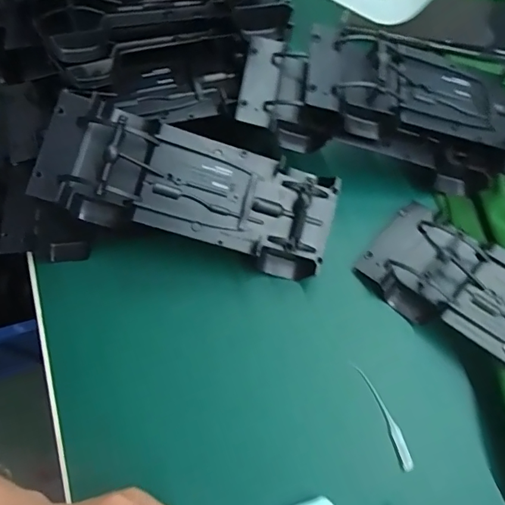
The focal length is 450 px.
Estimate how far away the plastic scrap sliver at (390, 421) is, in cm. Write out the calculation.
Edges: (359, 368), (409, 472)
Actual size ≈ 7.3 cm
Size in pixels = √((409 - 359)² + (472 - 368)²) = 115 px
Distance from the camera = focal length × actual size / size in pixels = 450 × 7.3 / 115 = 28.6 cm
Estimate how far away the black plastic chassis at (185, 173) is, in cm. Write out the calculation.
Edges: (41, 146), (326, 240)
Actual size ≈ 20.3 cm
Size in pixels = √((326 - 41)² + (240 - 146)²) = 300 px
Distance from the camera = focal length × actual size / size in pixels = 450 × 20.3 / 300 = 30.4 cm
